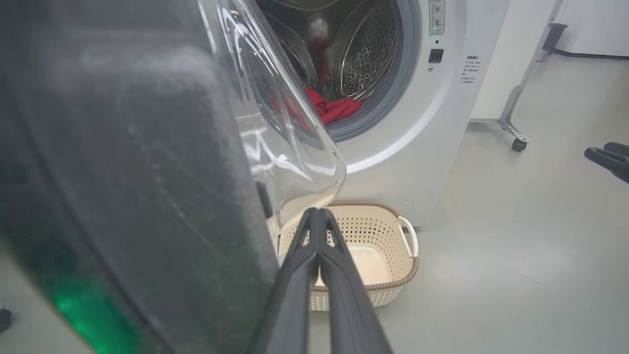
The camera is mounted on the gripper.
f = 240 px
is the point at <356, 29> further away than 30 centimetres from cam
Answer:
yes
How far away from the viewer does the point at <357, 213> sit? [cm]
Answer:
61.9
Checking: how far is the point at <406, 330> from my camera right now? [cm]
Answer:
51.1
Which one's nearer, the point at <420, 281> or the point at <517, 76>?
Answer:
point at <420, 281>
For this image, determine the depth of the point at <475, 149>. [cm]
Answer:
112.1
